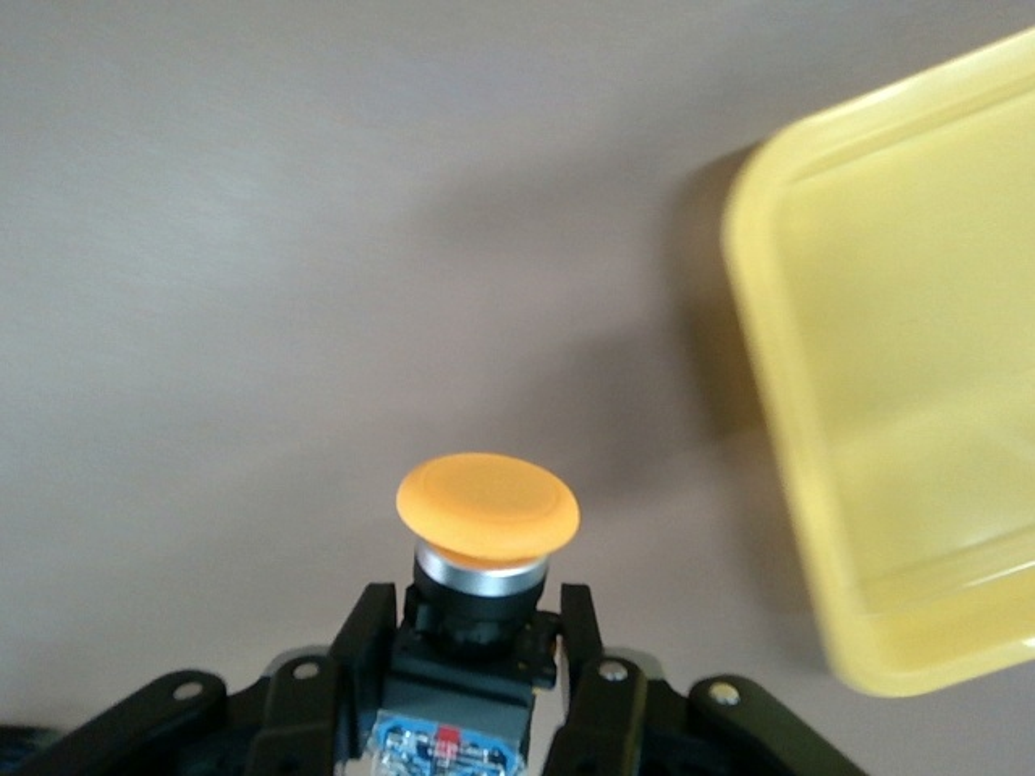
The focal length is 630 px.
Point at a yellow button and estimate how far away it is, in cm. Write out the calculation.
Position in the image: (490, 508)
Edges: (397, 492), (578, 522)
Apparent span = sqrt((578 - 397)^2 + (522 - 492)^2) = 183 px
True span: about 3.9 cm
Depth = focal length * true span / apparent span = 630 * 3.9 / 183 = 13.4 cm
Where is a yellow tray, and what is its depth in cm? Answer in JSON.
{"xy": [878, 238], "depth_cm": 25.0}
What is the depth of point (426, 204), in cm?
23.9
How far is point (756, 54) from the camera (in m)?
0.227
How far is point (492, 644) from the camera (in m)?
0.132
